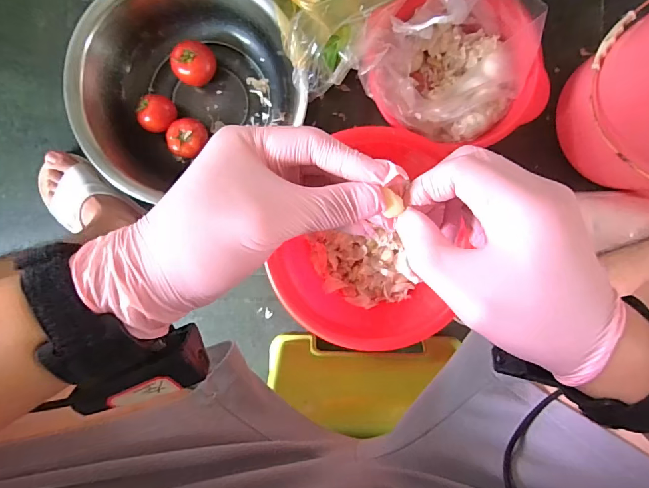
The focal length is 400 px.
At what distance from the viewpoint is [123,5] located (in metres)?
0.637

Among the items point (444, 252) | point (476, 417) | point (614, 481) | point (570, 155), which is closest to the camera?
point (444, 252)

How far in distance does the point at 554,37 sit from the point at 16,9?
1.016 meters

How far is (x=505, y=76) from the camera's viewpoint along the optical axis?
2.063 feet

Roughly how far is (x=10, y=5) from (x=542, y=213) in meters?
0.985

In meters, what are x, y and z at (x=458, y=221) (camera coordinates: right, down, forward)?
(0.080, -0.015, 0.229)

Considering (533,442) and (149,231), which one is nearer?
(149,231)

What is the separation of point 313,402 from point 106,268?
441mm

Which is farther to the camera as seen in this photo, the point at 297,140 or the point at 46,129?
the point at 46,129

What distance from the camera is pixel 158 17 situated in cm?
69.4

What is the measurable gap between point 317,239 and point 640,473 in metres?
0.541

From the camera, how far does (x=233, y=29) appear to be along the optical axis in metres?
0.706

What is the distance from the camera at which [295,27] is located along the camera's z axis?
0.539m

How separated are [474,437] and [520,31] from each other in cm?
56.6

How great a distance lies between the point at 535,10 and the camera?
0.527 m

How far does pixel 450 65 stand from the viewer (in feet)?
2.205

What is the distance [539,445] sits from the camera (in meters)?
0.338

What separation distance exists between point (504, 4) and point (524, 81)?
0.122m

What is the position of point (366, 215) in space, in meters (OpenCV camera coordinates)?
(0.023, -0.016, 0.207)

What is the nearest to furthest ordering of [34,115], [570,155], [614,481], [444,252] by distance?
1. [444,252]
2. [614,481]
3. [570,155]
4. [34,115]

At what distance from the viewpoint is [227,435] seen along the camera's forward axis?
38.0cm

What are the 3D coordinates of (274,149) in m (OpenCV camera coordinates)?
(-0.025, -0.050, 0.206)

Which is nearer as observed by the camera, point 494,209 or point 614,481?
point 494,209
